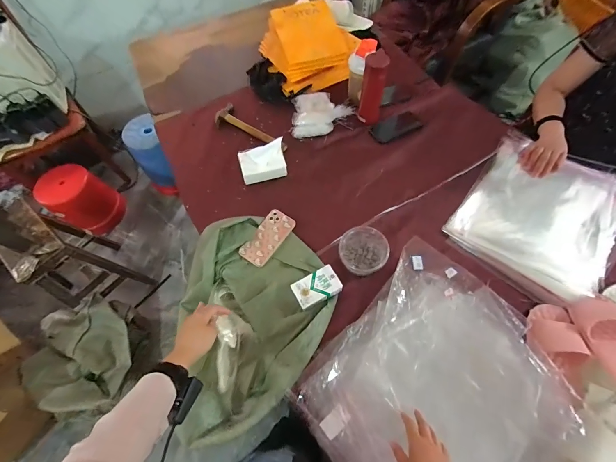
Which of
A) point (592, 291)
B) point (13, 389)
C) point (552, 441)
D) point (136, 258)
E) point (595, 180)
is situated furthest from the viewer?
point (136, 258)

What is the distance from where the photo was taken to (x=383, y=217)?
788 mm

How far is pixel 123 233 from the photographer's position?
1595 millimetres

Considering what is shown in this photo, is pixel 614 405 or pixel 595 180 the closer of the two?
pixel 614 405

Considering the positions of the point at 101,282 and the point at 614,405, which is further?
the point at 101,282

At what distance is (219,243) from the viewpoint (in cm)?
75.7

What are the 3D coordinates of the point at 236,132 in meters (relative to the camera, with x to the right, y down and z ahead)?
(-0.235, -0.323, 0.950)

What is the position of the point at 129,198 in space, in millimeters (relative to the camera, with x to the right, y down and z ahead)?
(-990, -178, 1610)

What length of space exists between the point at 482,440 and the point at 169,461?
1.025 meters

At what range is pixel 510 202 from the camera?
0.774 metres

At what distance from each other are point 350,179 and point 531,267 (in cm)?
49.2

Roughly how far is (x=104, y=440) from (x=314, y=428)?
36.5cm

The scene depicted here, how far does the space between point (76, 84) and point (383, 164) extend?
148.4 cm

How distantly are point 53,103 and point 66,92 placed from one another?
111 millimetres

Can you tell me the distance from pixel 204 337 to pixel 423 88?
1.064 meters

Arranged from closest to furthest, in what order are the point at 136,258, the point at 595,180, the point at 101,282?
1. the point at 595,180
2. the point at 101,282
3. the point at 136,258

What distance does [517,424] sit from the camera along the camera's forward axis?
0.537 meters

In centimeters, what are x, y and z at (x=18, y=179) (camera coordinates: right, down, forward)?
(-133.5, -23.6, 134.1)

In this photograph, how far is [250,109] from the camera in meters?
0.973

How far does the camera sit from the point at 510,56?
1510 millimetres

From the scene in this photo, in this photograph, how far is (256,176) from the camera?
82.7 cm

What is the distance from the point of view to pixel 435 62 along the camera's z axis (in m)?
1.409

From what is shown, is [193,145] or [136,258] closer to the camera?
[193,145]
